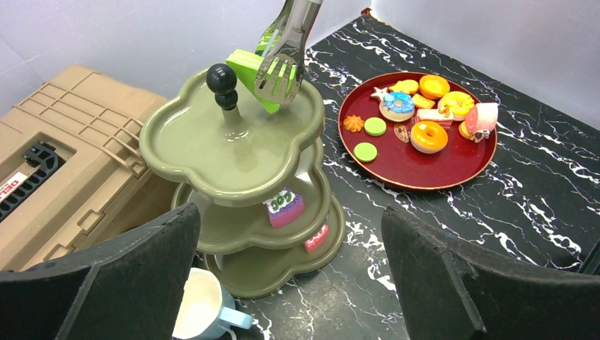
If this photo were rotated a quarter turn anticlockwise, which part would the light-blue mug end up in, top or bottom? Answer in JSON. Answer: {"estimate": "bottom"}
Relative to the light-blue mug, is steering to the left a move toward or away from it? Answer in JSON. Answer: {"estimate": "toward"}
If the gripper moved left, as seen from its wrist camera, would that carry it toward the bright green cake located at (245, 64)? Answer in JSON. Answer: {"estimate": "yes"}
